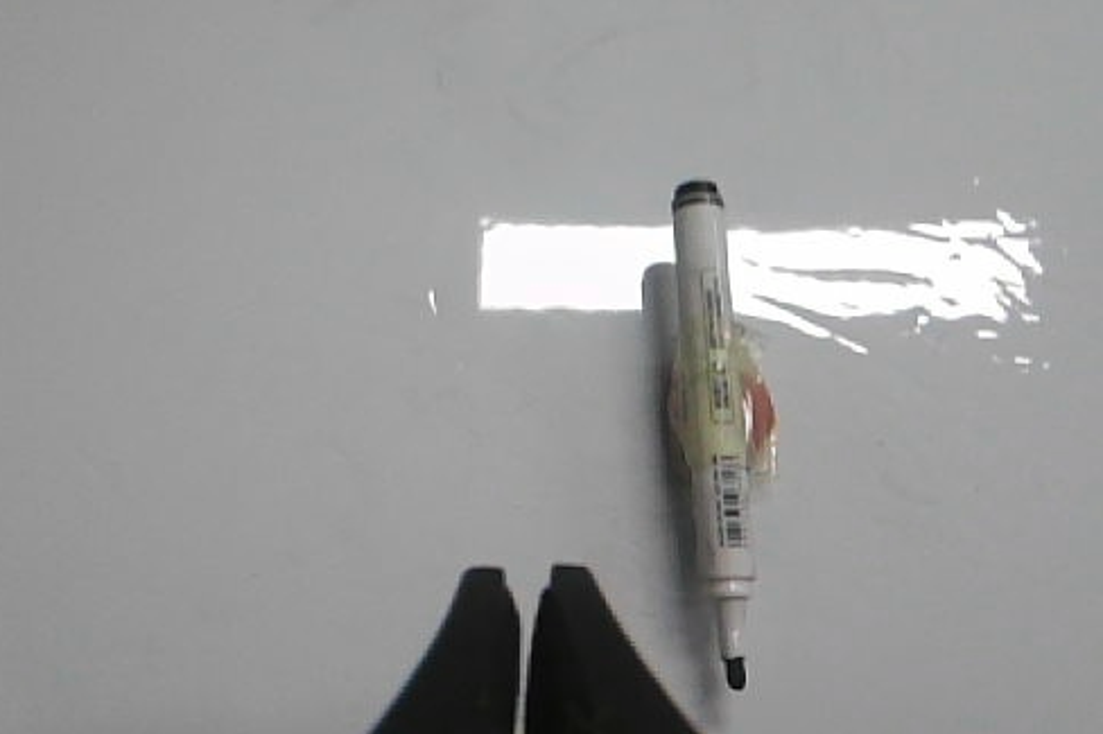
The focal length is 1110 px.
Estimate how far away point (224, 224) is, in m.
0.334
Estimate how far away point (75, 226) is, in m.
0.328
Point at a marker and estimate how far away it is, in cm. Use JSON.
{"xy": [719, 403], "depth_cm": 30.4}
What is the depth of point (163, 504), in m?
0.300
